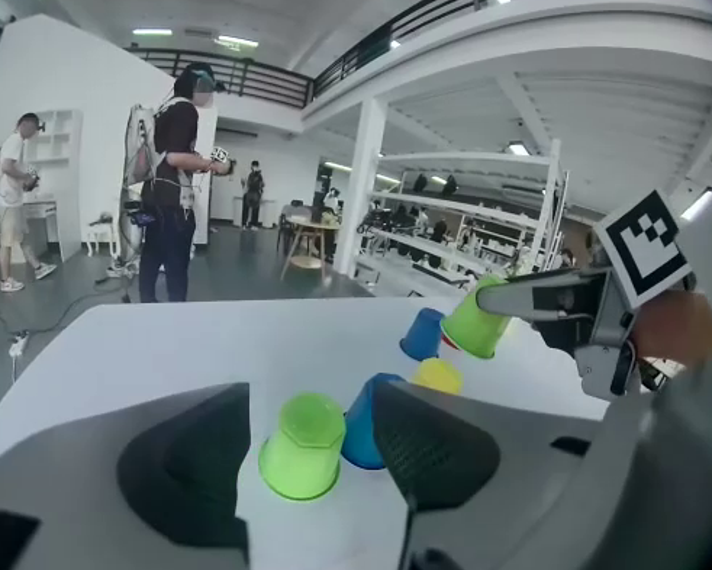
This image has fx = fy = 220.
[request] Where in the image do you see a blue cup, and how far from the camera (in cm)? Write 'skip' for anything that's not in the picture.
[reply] (364, 421), 17.5cm
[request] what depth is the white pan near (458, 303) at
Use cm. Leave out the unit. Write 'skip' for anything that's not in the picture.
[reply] skip
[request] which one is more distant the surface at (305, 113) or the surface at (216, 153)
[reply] surface at (305, 113)
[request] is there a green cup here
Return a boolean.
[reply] true
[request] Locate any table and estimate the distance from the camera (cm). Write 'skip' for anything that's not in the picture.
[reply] (183, 358), 22.8cm
